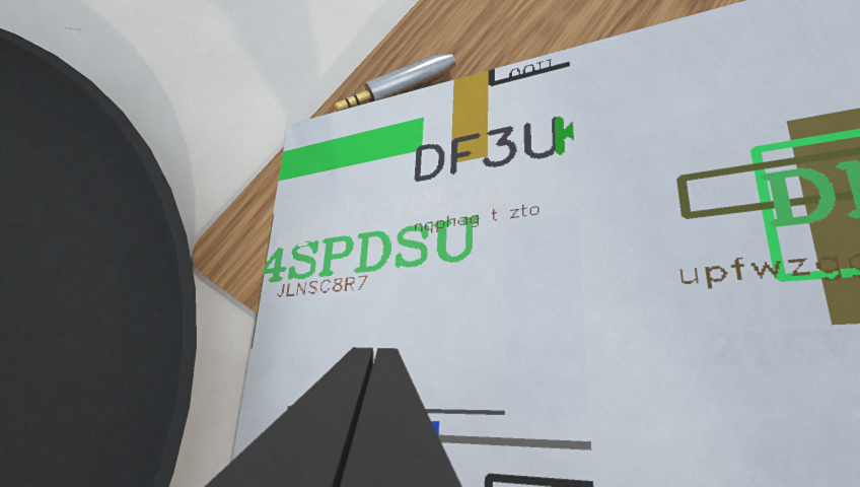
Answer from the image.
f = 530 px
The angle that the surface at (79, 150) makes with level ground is 23 deg.
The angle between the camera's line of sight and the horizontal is 69 deg.
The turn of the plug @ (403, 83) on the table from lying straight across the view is 30 deg.
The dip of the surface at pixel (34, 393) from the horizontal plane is 0 deg.
